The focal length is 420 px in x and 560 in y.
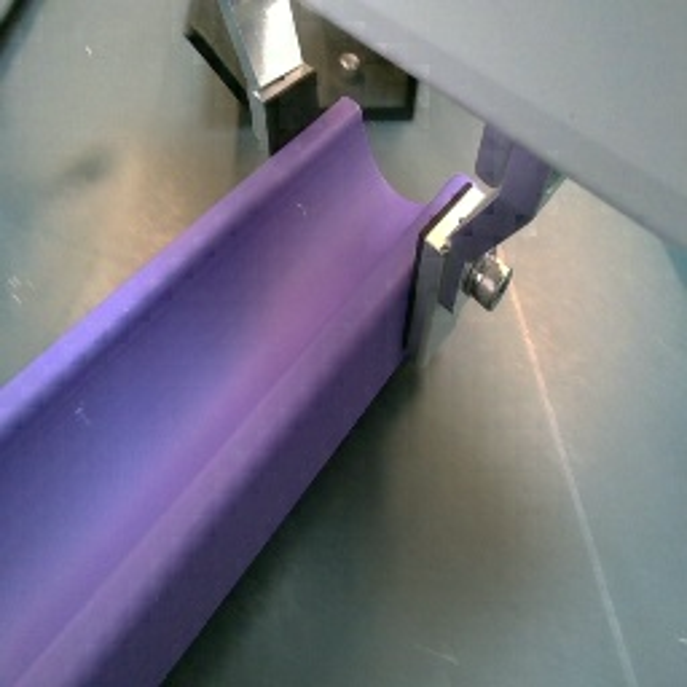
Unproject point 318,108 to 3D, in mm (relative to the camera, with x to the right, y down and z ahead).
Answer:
(-7, -68, 162)

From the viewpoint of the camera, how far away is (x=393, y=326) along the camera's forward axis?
0.423ft

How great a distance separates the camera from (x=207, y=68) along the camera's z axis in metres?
0.23

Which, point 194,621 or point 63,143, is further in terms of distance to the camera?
point 63,143

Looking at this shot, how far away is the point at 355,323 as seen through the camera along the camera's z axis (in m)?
0.12

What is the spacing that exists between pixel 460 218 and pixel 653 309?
100 millimetres

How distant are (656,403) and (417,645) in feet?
0.34

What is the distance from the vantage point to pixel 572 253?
0.567ft

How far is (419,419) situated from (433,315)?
2.8 centimetres

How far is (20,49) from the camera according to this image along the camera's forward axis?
0.784 feet

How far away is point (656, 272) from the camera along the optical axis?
169mm

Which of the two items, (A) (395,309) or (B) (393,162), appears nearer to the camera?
(A) (395,309)

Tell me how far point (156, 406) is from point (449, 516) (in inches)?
3.54

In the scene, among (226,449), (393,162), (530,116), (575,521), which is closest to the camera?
(530,116)

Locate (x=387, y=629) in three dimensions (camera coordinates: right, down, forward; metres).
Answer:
(0.014, 0.057, 0.111)

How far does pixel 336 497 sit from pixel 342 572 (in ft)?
0.05

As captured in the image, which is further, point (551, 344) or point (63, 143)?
point (63, 143)

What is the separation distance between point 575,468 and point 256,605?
102mm

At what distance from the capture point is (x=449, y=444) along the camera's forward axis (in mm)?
134

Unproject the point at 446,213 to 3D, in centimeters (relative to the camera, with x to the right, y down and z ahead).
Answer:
(3.1, -2.7, 11.7)

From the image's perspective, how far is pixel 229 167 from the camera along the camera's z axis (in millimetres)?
194

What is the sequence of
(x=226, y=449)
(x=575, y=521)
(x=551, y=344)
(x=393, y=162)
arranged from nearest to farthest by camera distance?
(x=226, y=449) → (x=575, y=521) → (x=551, y=344) → (x=393, y=162)

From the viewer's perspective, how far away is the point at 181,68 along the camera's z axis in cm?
23.2
